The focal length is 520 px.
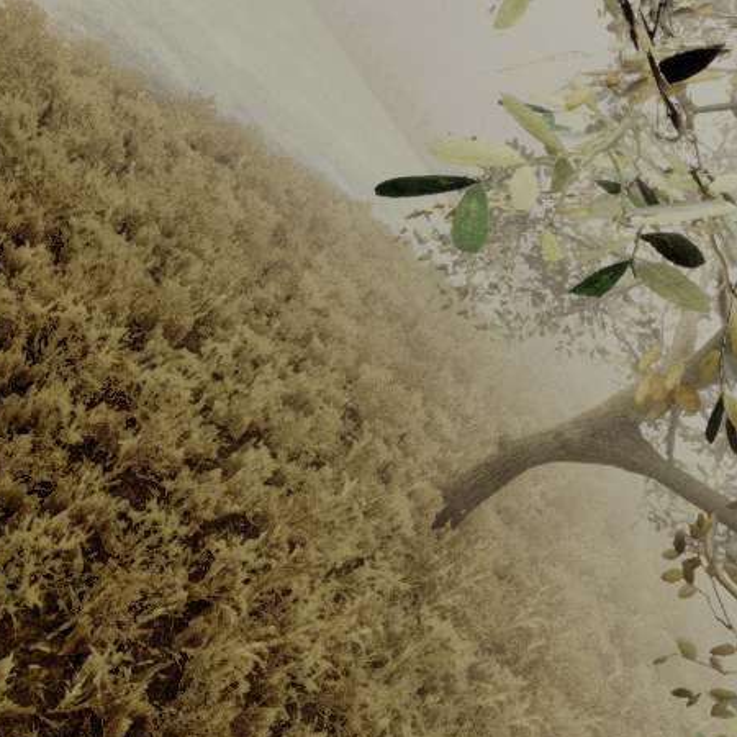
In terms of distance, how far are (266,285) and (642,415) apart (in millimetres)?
4736

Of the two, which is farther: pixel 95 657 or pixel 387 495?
pixel 387 495

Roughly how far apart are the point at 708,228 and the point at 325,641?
11.9ft

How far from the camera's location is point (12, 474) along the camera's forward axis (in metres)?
3.29

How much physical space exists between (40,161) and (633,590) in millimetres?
10115

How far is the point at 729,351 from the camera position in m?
4.22

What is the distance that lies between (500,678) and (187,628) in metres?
2.97

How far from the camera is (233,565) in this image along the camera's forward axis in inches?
151

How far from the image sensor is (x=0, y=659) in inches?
113

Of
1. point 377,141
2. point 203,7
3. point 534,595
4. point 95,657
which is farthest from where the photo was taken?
point 377,141

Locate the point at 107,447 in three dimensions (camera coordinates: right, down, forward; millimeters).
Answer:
(-1967, 585, 3999)

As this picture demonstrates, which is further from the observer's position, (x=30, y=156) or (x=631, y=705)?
(x=631, y=705)

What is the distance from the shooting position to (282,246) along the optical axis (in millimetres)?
8034

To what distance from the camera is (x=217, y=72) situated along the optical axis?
39.0ft

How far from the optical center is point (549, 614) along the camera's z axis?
278 inches

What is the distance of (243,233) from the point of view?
731cm

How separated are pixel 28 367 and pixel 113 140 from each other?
11.9ft

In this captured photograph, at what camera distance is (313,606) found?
3825 mm

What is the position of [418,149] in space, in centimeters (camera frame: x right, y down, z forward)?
(281, -1239, 2883)

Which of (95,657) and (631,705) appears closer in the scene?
(95,657)

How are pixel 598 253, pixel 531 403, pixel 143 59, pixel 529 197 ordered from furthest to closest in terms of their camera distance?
pixel 531 403, pixel 143 59, pixel 529 197, pixel 598 253

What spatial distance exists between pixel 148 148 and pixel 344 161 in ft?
33.1
